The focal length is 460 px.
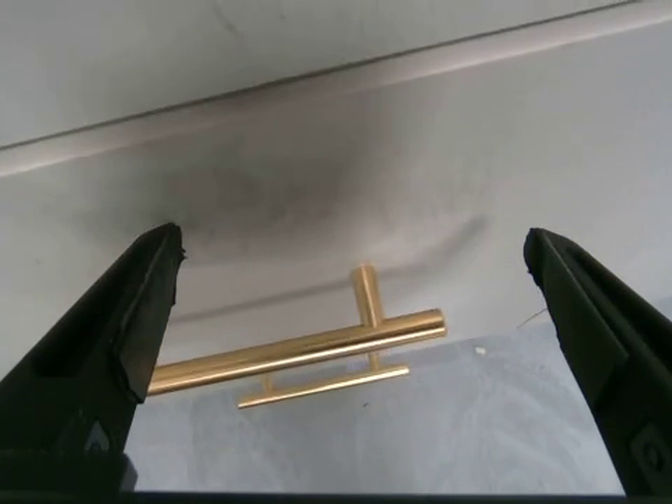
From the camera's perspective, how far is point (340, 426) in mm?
593

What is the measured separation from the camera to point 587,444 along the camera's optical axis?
21.43 inches

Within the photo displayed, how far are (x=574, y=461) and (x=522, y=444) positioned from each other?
5.8cm

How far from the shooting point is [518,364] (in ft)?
1.927

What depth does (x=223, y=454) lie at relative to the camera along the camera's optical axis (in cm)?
60.1

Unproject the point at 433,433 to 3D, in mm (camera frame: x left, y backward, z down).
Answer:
(-121, -574, 226)

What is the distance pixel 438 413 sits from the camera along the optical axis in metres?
0.581

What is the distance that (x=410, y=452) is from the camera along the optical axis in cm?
56.9

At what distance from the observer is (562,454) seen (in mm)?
544

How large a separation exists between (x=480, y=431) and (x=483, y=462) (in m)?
0.035

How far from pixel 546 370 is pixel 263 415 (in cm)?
36.9

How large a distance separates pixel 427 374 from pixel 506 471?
14.0cm

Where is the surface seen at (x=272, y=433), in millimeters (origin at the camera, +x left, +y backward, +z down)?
(85, -602, 240)

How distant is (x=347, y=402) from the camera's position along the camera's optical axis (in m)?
0.600

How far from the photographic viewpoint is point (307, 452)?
58.7 centimetres

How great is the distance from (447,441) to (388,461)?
7.7 centimetres

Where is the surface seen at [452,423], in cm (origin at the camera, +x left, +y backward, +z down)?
(-14.5, -57.4, 21.4)
